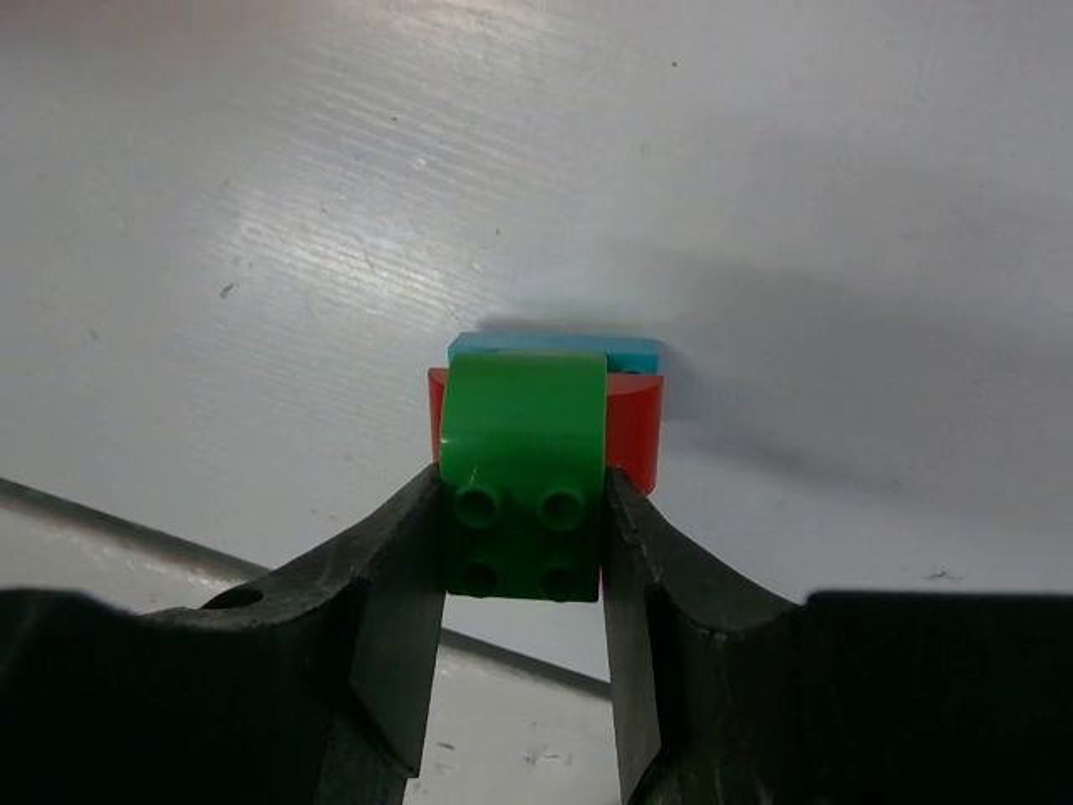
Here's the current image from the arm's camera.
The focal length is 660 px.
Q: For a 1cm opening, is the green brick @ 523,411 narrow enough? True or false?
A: false
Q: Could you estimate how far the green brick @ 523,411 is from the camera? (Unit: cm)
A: I'd say 14cm.
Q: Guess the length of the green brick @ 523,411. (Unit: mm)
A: Probably 53mm.
